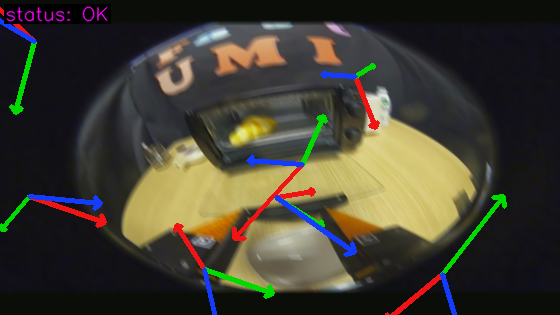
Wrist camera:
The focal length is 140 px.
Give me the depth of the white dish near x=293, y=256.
It's about 0.149 m away.
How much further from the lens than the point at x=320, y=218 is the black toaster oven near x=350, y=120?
by 0.070 m
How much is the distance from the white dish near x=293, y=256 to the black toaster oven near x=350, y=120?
Estimated: 0.300 m.
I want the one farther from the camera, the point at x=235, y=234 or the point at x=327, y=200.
The point at x=327, y=200 is further away.
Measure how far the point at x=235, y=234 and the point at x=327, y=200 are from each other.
The distance is about 0.118 m.
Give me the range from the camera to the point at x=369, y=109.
The camera is 0.351 m from the point at x=369, y=109.
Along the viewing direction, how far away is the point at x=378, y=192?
About 0.217 m.
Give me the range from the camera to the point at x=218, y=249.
Its depth is about 0.072 m.
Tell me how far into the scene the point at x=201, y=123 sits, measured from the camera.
The depth is 0.250 m.
